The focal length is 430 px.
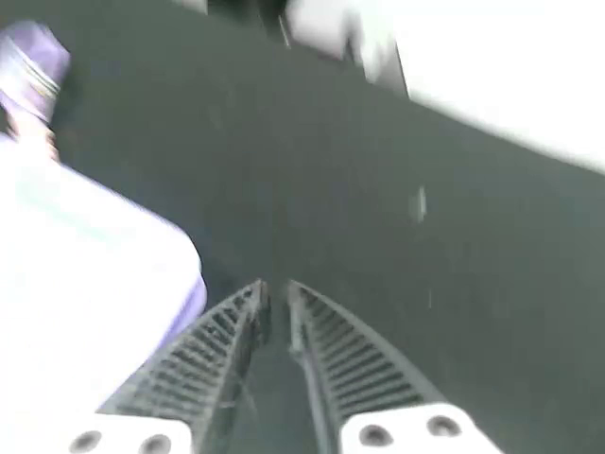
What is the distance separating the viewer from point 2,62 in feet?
0.902

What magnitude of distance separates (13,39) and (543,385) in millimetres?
432

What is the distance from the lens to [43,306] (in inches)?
8.17

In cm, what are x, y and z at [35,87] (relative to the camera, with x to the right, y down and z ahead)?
(-17.8, -9.0, 27.5)

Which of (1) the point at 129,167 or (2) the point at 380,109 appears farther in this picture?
(2) the point at 380,109

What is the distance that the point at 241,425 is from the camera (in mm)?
216

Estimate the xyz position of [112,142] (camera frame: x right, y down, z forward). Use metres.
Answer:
(-0.126, -0.054, 0.272)

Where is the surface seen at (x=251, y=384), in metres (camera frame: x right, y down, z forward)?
(-0.031, 0.083, 0.227)

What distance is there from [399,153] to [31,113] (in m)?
0.271

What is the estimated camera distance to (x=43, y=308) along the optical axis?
0.207 metres

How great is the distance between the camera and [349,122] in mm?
366

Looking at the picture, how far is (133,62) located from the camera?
31.1 cm

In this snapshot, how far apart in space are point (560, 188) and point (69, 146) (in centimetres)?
42.9

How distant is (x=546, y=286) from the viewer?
348mm

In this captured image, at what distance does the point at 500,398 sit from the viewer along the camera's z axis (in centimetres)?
27.8

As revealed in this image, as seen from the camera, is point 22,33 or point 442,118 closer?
point 22,33

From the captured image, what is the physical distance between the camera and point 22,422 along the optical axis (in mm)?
180

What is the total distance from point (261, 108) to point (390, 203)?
0.415ft

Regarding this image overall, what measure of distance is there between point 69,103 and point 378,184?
8.81 inches

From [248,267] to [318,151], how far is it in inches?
4.67

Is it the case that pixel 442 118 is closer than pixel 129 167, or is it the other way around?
pixel 129 167
